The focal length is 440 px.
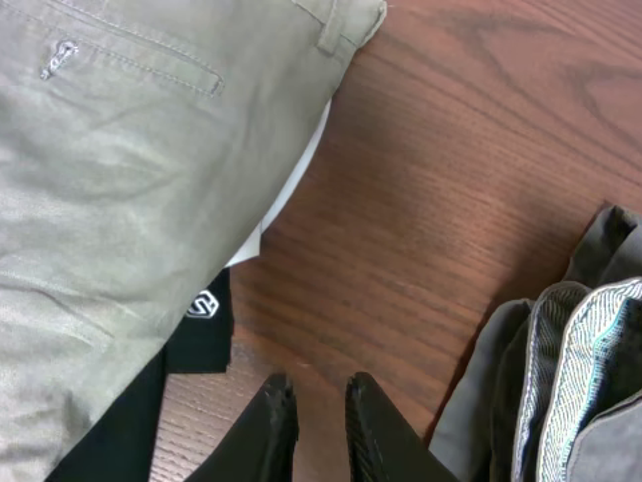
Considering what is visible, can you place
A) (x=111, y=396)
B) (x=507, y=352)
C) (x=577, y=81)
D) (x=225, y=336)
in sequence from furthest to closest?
(x=577, y=81), (x=507, y=352), (x=225, y=336), (x=111, y=396)

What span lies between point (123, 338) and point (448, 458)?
0.566 feet

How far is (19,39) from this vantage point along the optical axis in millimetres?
196

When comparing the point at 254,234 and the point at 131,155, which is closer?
the point at 131,155

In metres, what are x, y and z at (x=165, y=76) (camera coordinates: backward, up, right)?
(-0.210, 0.080, -0.076)

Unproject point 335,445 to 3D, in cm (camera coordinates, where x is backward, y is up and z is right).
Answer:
(-21.9, -10.3, 0.7)

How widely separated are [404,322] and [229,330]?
3.73 inches

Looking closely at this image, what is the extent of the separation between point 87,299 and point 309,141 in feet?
0.452

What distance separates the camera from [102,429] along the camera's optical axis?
0.193 meters

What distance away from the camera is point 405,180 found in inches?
10.27

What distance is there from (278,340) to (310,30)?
0.574 ft

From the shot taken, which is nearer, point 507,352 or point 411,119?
point 507,352

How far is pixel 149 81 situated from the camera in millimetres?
208

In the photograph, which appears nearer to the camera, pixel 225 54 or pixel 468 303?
pixel 225 54

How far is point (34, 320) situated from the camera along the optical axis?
0.543ft

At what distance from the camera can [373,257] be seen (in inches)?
9.67

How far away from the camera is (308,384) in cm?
22.3

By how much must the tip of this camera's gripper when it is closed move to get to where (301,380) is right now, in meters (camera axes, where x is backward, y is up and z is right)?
(-0.128, -0.038, -0.009)

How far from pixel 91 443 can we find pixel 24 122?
0.143 meters

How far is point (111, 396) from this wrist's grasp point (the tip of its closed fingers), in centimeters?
13.4

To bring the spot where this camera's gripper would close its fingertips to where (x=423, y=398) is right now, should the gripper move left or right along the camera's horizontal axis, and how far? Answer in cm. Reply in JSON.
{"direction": "right", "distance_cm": 5.5}

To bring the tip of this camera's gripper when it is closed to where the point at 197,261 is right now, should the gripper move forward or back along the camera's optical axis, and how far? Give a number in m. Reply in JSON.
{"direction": "forward", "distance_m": 0.106}

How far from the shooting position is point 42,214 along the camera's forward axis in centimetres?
17.5

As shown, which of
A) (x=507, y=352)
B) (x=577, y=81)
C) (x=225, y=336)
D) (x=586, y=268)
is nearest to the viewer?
(x=225, y=336)

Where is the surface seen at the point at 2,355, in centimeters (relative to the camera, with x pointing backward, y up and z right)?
(-15.9, -4.2, -11.7)

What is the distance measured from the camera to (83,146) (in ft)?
0.621

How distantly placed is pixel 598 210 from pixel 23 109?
324 mm
